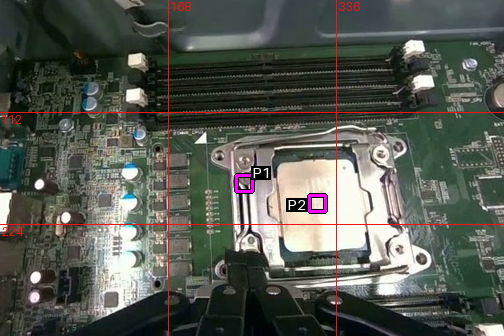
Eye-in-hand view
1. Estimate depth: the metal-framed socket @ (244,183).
17.9 cm
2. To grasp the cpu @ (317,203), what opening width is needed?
4.6 cm
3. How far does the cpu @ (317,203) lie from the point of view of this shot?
17.1 cm
